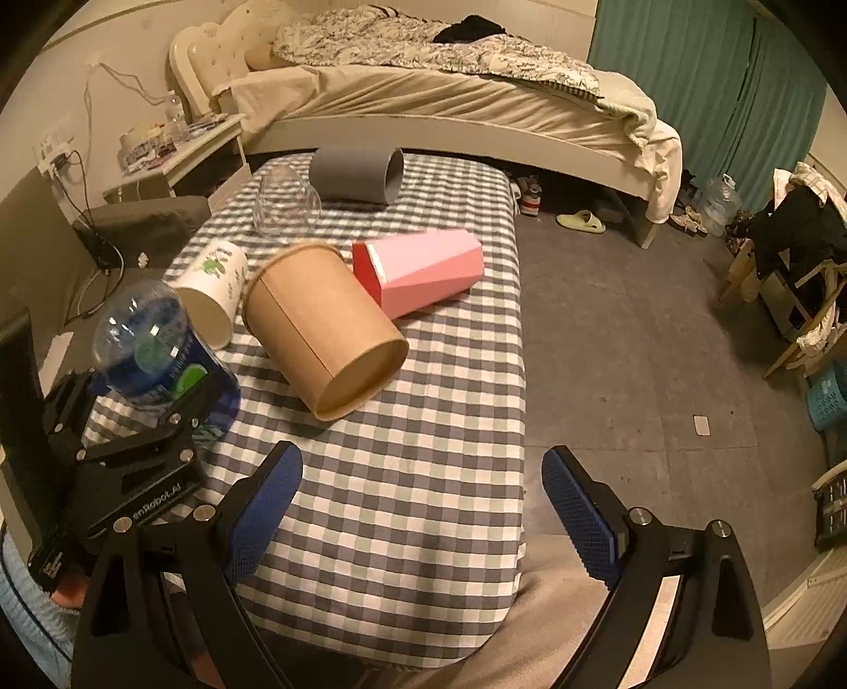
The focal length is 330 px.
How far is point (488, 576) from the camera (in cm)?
16.5
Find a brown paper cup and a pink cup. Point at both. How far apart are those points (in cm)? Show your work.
Brown paper cup: pixel (323, 329), depth ≈ 17.0 cm
Pink cup: pixel (423, 271), depth ≈ 22.9 cm
Difference in the image plane ≈ 7.1 cm
Depth difference = 22.9 - 17.0 = 5.9 cm
Distance = √(difference in the image plane² + depth difference²) = √(7.1² + 5.9²) = 9.2 cm
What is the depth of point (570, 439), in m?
0.75
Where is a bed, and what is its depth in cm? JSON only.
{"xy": [450, 101], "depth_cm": 88.9}
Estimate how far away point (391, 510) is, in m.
0.19
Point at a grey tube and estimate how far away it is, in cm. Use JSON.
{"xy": [357, 178], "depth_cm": 31.9}
